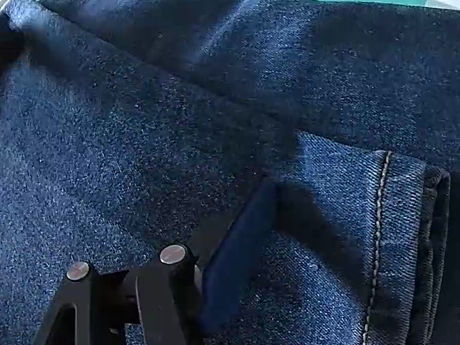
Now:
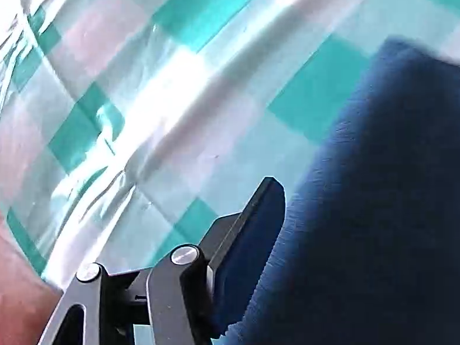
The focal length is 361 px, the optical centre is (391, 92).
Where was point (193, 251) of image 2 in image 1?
on the gripper
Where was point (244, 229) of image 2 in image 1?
on the gripper
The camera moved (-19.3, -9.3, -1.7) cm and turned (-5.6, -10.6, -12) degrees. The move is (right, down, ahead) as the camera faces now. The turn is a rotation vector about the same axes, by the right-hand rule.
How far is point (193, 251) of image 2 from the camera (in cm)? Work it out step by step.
Same point in image 1: it moves with the camera, so can't triangulate
Depth ≈ 6.8 cm
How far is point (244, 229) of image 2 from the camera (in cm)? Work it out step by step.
Same point in image 1: it moves with the camera, so can't triangulate
Depth ≈ 8.0 cm
